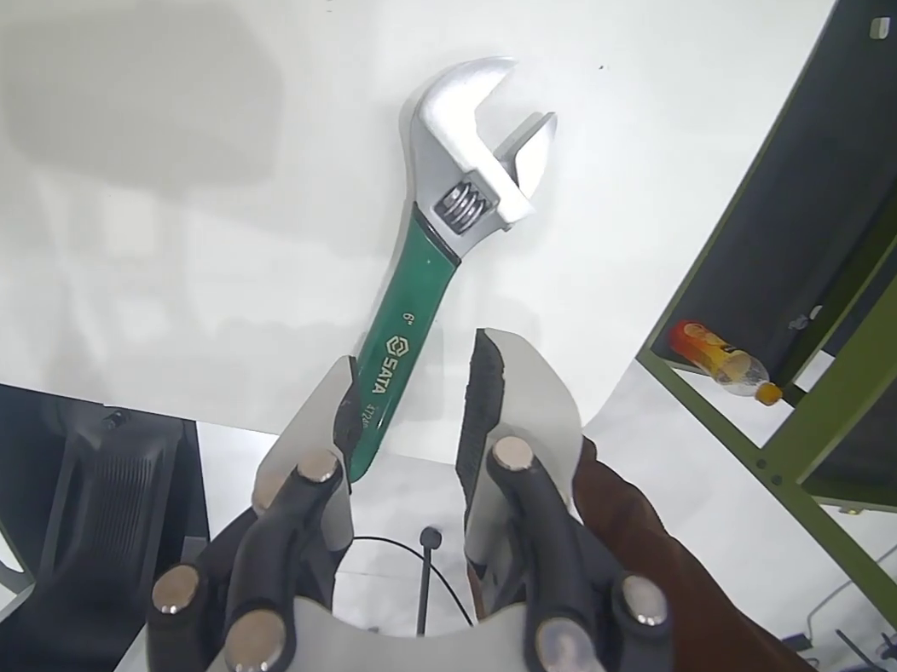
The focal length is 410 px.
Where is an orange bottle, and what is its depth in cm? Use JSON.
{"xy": [726, 361], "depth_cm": 64.9}
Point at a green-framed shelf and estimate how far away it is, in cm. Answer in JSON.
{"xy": [852, 375], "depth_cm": 39.5}
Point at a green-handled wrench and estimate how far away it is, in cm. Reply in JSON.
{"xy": [436, 257], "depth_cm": 12.2}
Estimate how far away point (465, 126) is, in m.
0.106
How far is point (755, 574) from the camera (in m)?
1.437
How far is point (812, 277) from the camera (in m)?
0.693
